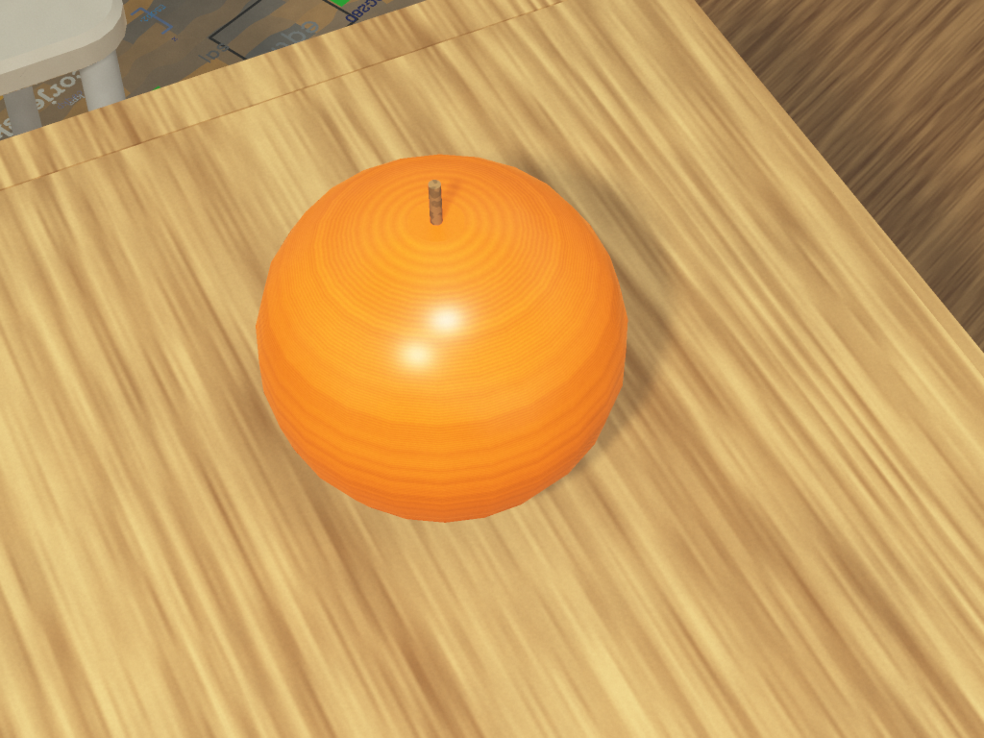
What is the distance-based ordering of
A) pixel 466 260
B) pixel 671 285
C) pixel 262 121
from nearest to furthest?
pixel 466 260 → pixel 671 285 → pixel 262 121

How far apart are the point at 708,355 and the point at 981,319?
33.2 cm

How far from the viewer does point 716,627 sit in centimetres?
43.4

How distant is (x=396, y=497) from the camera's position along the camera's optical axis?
0.42 m

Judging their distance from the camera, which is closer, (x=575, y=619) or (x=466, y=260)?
(x=466, y=260)

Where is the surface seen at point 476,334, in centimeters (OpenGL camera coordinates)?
(-0.3, 0.6, -40.1)

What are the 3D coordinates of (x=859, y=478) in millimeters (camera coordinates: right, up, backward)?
(80, -24, -458)

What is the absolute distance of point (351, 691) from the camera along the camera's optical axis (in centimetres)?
42.6

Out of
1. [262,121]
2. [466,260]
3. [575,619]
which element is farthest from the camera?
[262,121]

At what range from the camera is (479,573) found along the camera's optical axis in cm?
44.4

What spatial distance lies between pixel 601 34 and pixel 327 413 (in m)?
0.18

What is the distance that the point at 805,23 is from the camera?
2.914 ft

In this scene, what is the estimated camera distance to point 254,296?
49.3 cm

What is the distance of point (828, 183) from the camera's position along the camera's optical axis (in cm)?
51.4

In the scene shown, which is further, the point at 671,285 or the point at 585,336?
the point at 671,285

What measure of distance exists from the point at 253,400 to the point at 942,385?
0.507ft

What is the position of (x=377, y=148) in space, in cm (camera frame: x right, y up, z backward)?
(-2.8, 5.5, -52.3)

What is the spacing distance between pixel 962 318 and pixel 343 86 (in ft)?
1.08

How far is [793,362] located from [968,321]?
0.33m

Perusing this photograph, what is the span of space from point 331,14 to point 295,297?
1.76 m

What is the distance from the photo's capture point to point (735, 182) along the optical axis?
1.687 ft

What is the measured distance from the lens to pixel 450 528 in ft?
1.48
